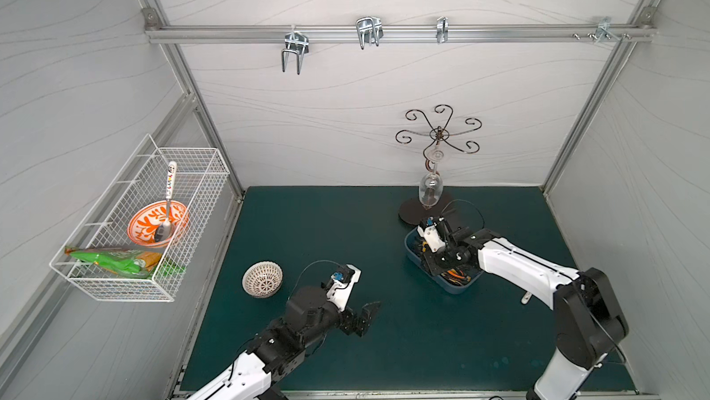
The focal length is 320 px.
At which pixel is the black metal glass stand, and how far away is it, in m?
(412, 213), 1.152 m
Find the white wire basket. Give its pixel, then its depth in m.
(142, 235), 0.676 m
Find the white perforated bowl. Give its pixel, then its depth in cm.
(261, 279), 97.4 cm
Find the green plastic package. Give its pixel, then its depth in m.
(147, 264), 0.571 m
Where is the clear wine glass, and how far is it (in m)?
(431, 187), 0.964 m
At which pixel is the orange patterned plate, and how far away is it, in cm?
(142, 225), 68.4 cm
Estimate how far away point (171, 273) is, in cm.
60.5
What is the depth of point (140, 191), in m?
0.72
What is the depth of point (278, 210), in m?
1.19
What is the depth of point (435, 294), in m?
0.98
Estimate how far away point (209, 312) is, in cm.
93.3
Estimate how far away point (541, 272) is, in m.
0.54
